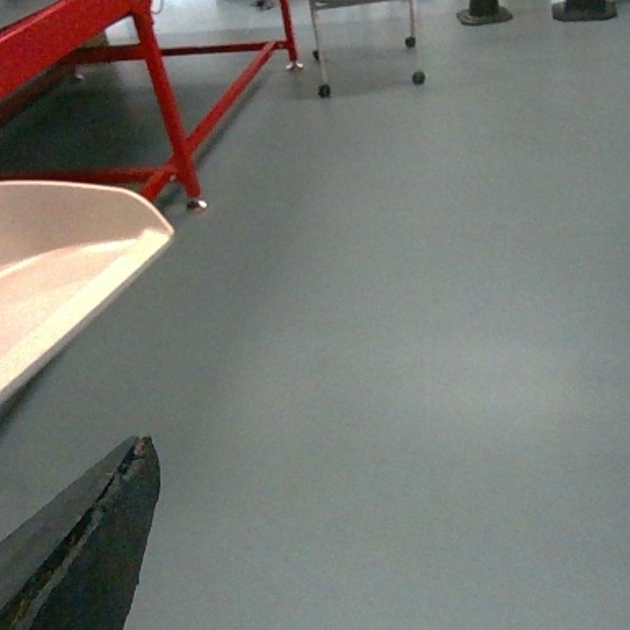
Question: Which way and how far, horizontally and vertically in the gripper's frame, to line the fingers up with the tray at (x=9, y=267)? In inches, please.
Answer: left by 8.6, down by 4.3

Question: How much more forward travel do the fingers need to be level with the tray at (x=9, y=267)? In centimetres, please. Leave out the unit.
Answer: 25.7

